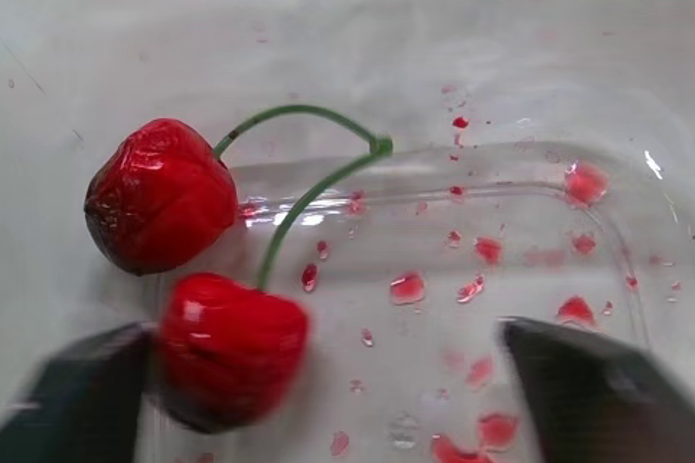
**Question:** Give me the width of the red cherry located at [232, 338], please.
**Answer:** about 2.6cm

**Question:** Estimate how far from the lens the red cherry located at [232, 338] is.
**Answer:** about 10.1cm

